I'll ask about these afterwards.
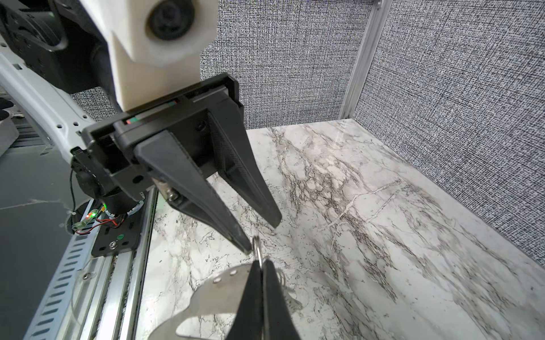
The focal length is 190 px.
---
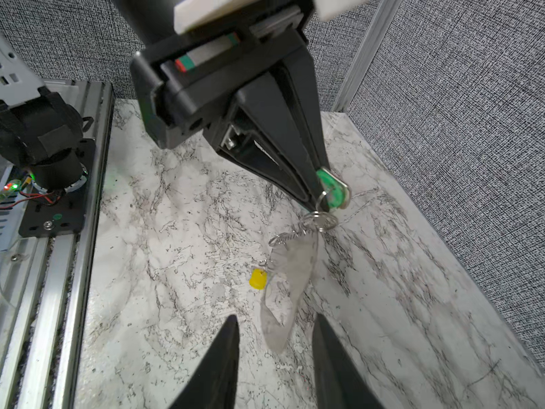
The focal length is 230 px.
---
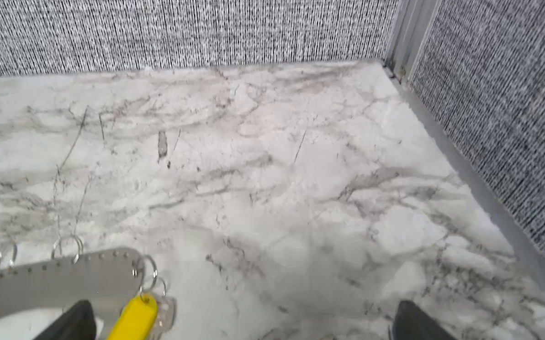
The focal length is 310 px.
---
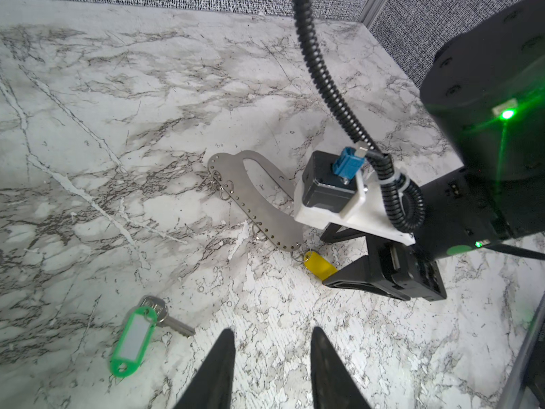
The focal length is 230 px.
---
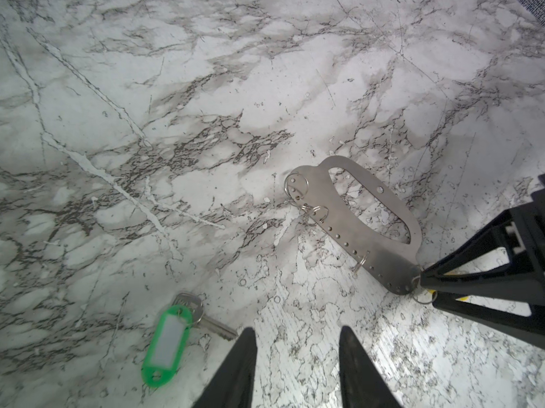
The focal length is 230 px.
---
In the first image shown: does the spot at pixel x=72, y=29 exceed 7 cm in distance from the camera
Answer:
yes
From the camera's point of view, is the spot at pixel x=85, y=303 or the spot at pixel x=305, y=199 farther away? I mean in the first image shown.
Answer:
spot at pixel x=305, y=199
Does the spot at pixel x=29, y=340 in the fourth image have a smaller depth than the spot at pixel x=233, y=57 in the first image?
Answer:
yes
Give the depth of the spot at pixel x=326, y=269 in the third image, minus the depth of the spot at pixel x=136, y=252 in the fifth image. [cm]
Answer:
5
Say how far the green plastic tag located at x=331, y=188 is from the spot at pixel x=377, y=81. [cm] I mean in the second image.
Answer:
77
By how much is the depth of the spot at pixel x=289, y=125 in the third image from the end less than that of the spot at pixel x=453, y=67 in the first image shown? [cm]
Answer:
14
